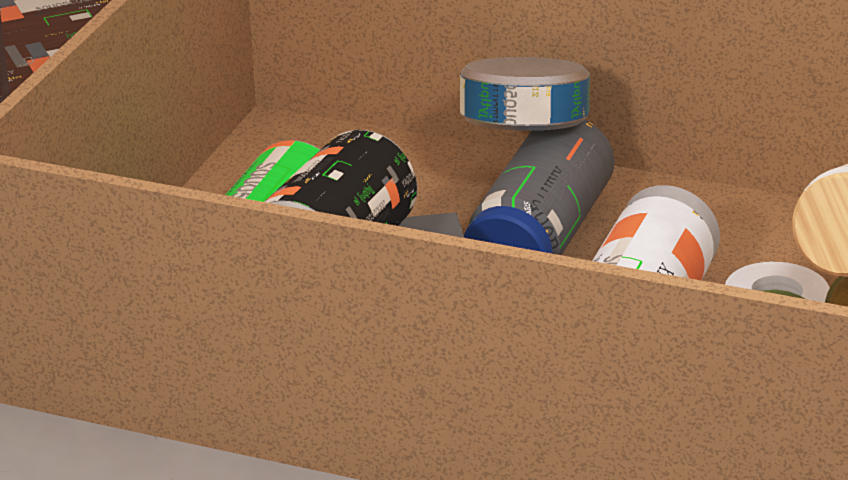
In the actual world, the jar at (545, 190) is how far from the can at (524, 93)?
Roughly 0.07 metres.

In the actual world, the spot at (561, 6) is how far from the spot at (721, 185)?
Roughly 0.16 metres.

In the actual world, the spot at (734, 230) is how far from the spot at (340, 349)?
Roughly 0.37 metres.

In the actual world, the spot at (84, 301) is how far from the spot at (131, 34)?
Roughly 0.23 metres.

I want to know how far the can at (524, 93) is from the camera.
Roughly 1.69 metres.

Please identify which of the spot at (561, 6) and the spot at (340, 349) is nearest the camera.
The spot at (340, 349).

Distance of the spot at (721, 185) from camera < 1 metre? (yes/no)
No.

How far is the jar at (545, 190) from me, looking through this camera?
Roughly 1.67 metres.

